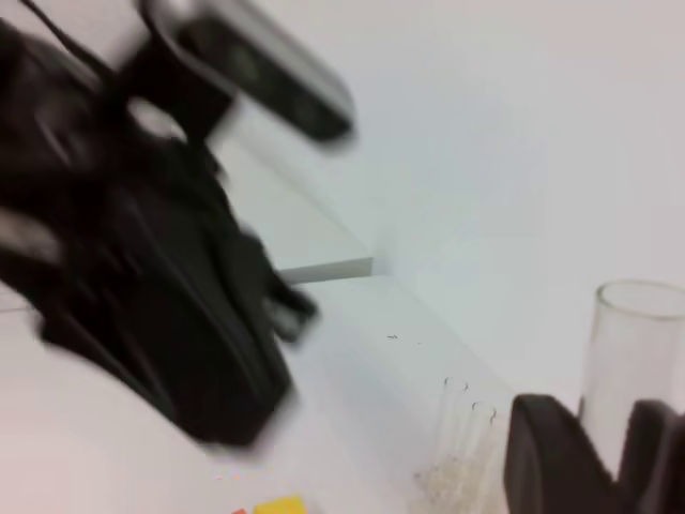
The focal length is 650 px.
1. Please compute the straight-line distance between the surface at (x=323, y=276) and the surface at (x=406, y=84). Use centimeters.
27.1 centimeters
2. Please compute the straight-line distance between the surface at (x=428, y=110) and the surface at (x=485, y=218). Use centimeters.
15.9 centimeters
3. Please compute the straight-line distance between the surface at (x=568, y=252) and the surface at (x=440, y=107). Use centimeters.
24.4 centimeters
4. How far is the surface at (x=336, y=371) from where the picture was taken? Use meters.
0.678 meters
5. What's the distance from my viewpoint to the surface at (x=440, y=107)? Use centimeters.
75.5 centimeters
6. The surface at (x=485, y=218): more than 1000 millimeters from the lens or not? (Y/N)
N
